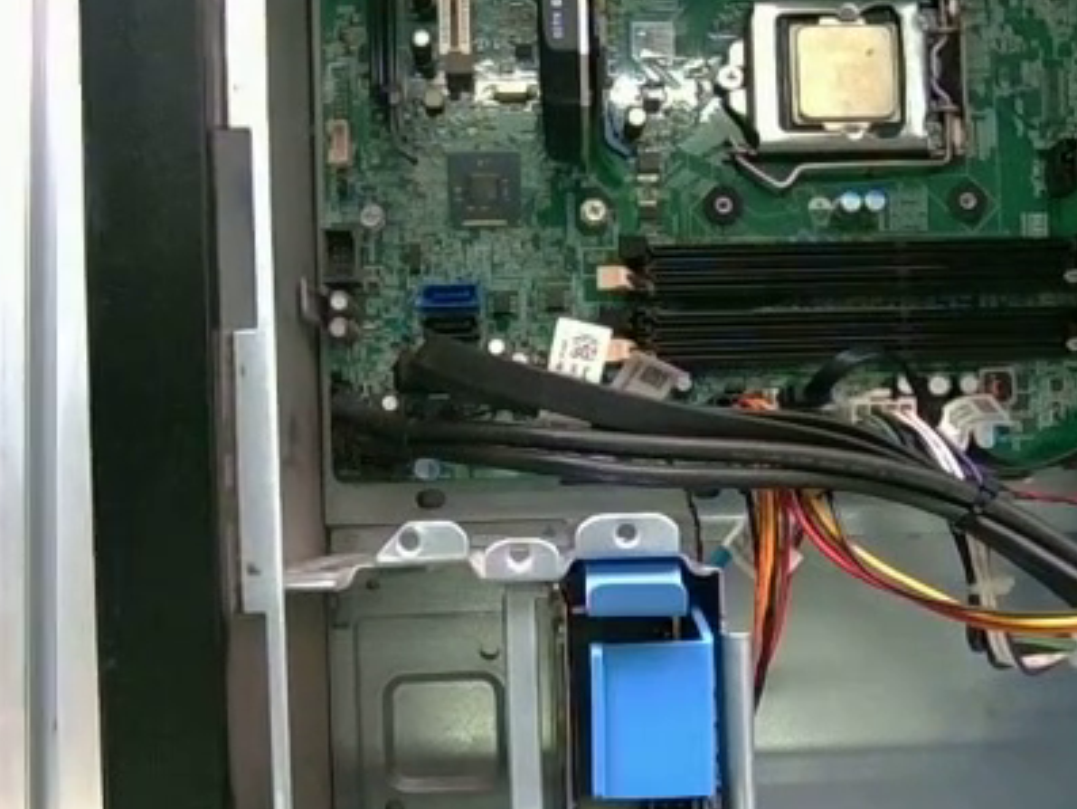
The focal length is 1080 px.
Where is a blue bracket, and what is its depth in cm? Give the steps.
Pixel: (655, 688)
Edges: (647, 563), (658, 797)
Apparent size = √((658 − 647)² + (797 − 563)²) = 234 px
Physical size ≈ 3.9 cm
Distance = focal length × physical size / apparent size = 1080 × 3.9 / 234 = 18.0 cm
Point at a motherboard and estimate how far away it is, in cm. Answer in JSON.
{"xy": [703, 123], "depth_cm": 32.2}
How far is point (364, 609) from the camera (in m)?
0.330
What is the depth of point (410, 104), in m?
0.318
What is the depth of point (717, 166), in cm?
32.2
